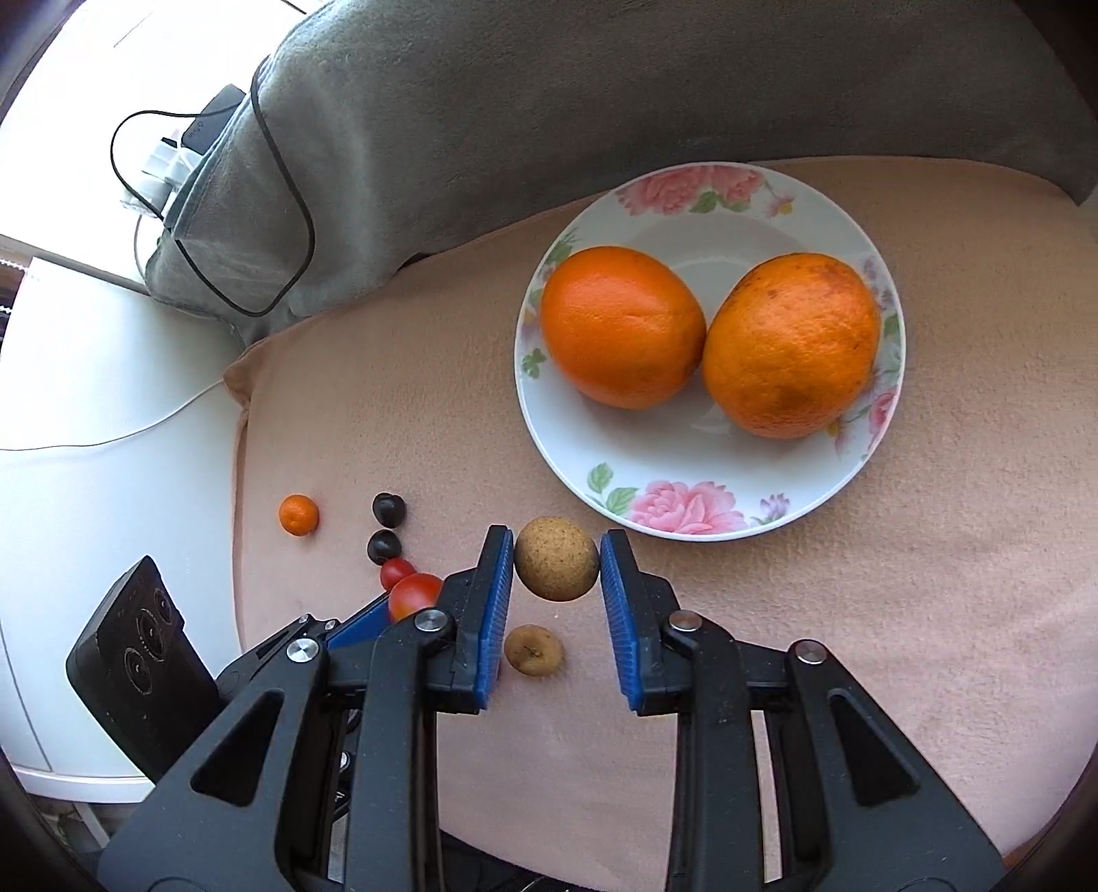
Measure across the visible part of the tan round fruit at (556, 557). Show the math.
Actual size ≈ 2.5 cm
Opposite edges: (556, 517), (556, 601)
Apparent size = 601 − 517 = 84 px
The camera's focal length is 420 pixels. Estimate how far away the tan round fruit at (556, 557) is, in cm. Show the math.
Distance = focal length × actual size / apparent size = 420 × 2.5 / 84 = 12.5 cm
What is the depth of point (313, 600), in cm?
31.2
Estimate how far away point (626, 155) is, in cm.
18.3
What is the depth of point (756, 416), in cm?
12.8
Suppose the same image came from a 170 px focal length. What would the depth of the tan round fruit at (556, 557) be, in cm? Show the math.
Distance = focal length × actual size / apparent size = 170 × 2.5 / 84 = 5.1 cm
